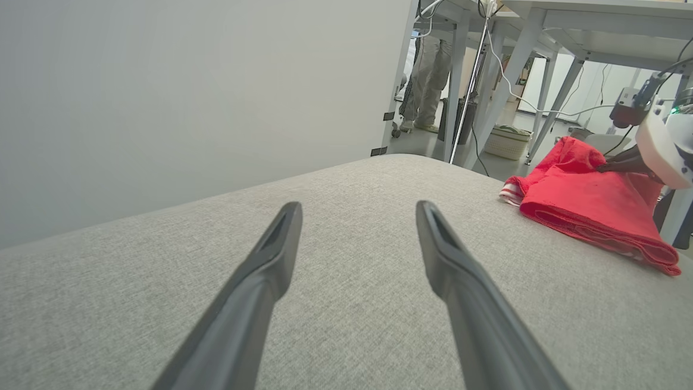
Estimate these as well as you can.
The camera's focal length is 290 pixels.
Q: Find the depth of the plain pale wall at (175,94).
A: ~410 millimetres
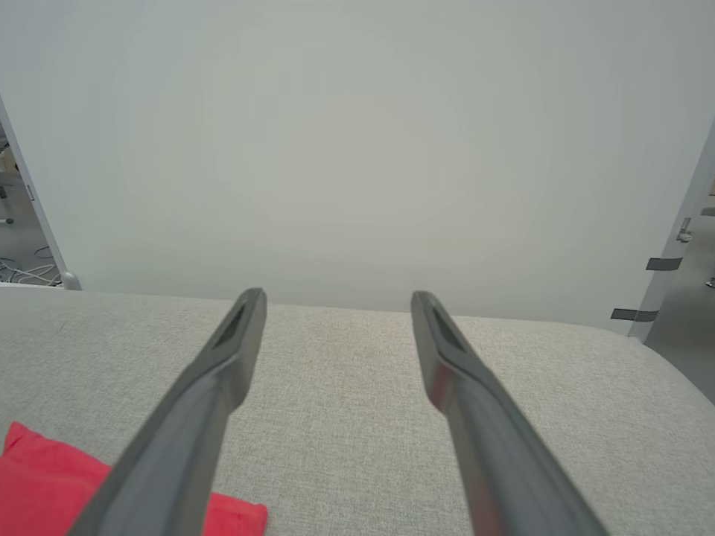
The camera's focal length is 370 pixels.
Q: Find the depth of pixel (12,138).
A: ~686 millimetres
